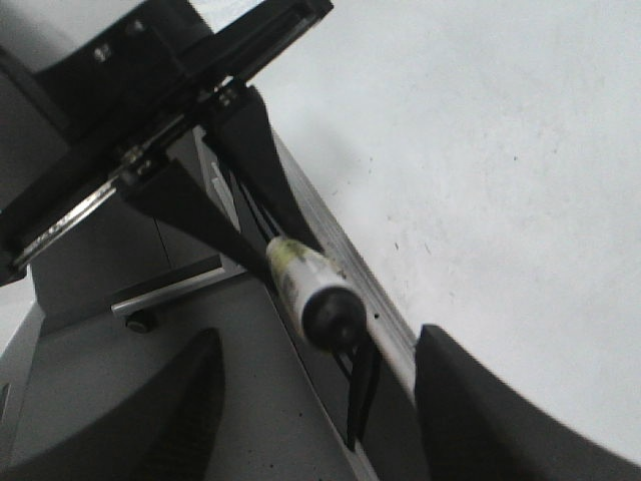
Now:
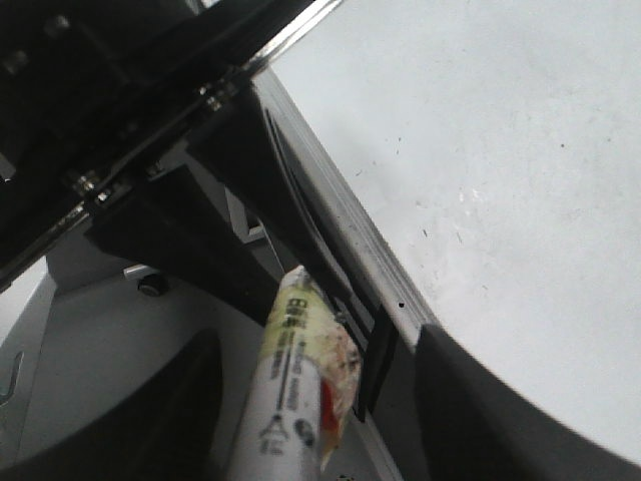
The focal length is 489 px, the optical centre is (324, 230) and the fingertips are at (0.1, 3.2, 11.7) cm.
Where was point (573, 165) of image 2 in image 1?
[525, 176]
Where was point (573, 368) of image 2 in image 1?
[534, 364]
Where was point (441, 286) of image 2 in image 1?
[412, 295]
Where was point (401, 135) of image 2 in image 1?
[372, 155]
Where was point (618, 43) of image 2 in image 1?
[560, 64]
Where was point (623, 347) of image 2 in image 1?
[577, 342]
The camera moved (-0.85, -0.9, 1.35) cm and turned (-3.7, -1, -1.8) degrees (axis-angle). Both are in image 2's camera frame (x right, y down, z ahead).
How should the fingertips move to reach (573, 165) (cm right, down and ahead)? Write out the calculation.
Match in image 1: (525, 176)
Lens distortion: small
Without the rotation = (525, 176) rotated by (3.7, 1, 1.8) degrees = (539, 150)
Shift in x = 539 - 573 = -34 px
Pixels from centre = 539 - 324 = 215 px
Depth = (focal length × move right - pixels from centre × move ahead) / shift = (489 × (-0.85) - 215 × 1.35) / (-34) = (-415.65 - 290.25) / (-34) = -705.9 / (-34) = 20.8 cm
Right of the camera = (x - centre x) × depth / focal length = (573 - 324) × 20.8 / 489 = 10.6 cm
Down from the camera = (y - centre y) × depth / focal length = (165 - 230) × 20.8 / 489 = -2.8 cm
Offset = (right, down, depth) - fingertips = (10.6, -2.8, 20.8) - (0.1, 3.2, 11.7) = (10.5, -6.0, 9.1) cm
Would the fingertips close on that exact spot? no
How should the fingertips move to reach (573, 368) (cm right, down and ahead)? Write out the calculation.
Match in image 1: (534, 364)
Lens distortion: small
Without the rotation = (534, 364) rotated by (3.7, 1, 1.8) degrees = (537, 338)
Shift in x = 537 - 573 = -36 px
Pixels from centre = 537 - 324 = 213 px
Depth = (focal length × move right - pixels from centre × move ahead) / shift = (489 × (-0.85) - 213 × 1.35) / (-36) = (-415.65 - 287.55) / (-36) = -703.2 / (-36) = 19.5 cm
Right of the camera = (x - centre x) × depth / focal length = (573 - 324) × 19.5 / 489 = 9.9 cm
Down from the camera = (y - centre y) × depth / focal length = (368 - 230) × 19.5 / 489 = 5.5 cm
Offset = (right, down, depth) - fingertips = (9.9, 5.5, 19.5) - (0.1, 3.2, 11.7) = (9.8, 2.3, 7.8) cm
Would the fingertips close on that exact spot? no
